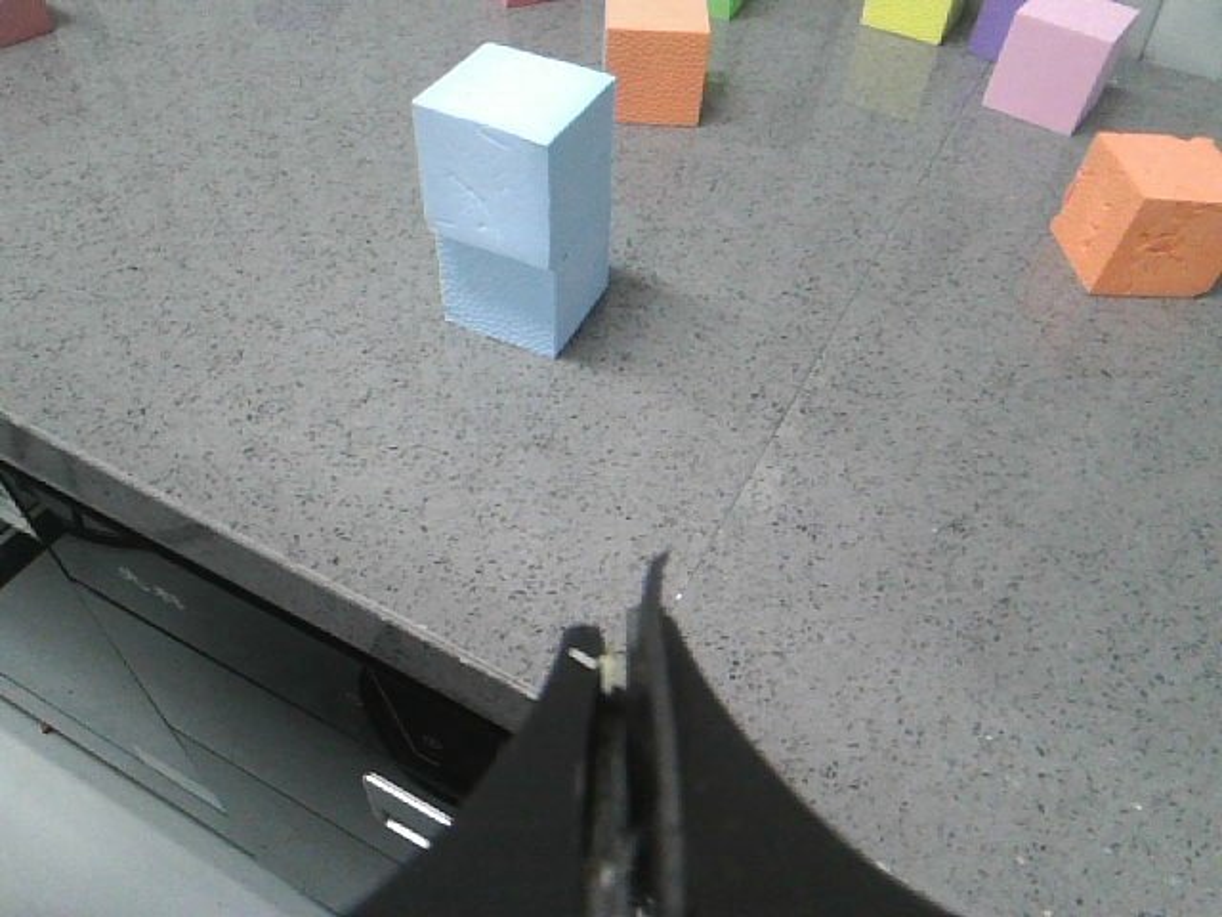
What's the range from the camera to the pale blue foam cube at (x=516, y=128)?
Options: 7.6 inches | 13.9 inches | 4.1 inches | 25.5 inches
13.9 inches
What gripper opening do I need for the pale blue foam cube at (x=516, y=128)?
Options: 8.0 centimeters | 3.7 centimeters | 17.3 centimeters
8.0 centimeters
